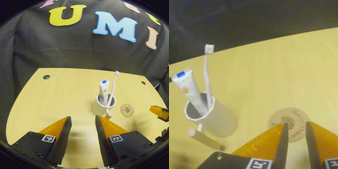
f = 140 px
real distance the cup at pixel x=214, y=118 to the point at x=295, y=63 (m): 0.318
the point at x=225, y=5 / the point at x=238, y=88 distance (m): 0.387
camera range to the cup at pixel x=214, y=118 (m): 0.283
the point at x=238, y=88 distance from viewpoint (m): 0.454
